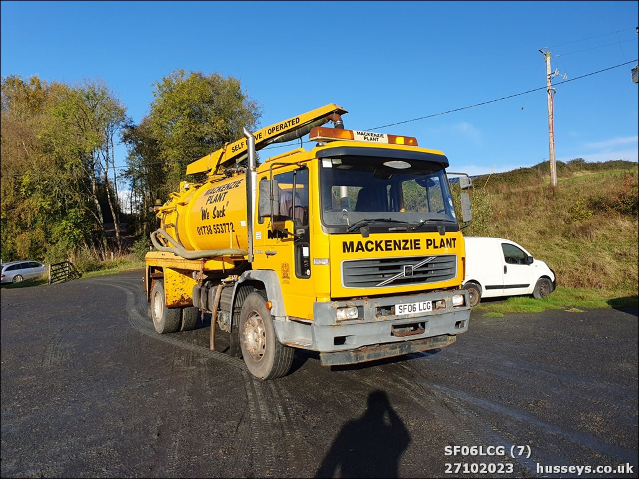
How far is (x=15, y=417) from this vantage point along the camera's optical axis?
449 centimetres

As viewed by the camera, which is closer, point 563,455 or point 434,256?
point 563,455

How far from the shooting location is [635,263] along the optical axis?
13102 millimetres

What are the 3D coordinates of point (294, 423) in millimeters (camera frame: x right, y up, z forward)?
(-249, -1824, 4238)

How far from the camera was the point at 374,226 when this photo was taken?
4797mm

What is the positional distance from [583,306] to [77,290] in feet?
61.4

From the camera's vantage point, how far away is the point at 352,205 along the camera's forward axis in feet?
16.3

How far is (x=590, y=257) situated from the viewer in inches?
562

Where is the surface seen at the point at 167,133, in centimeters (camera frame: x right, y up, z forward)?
(-1117, 781, 3142)

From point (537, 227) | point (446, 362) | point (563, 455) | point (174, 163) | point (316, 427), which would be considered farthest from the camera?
point (174, 163)

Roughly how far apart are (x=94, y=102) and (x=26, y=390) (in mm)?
32034

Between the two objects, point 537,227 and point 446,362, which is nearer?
point 446,362

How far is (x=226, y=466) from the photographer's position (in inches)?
136

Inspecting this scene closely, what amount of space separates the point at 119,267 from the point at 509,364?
92.8 feet

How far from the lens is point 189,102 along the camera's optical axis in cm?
3041

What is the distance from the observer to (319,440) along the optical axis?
3.87 metres

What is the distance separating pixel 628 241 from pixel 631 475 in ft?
46.1

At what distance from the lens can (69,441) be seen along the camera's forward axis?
3961 mm

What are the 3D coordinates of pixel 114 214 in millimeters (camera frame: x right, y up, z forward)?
(-16596, 2019, 34656)

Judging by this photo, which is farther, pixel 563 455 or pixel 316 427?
pixel 316 427

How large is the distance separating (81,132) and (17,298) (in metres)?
29.6

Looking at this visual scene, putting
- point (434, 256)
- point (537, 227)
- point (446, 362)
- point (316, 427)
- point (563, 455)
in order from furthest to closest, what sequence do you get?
point (537, 227) → point (446, 362) → point (434, 256) → point (316, 427) → point (563, 455)

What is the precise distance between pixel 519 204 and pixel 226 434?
790 inches
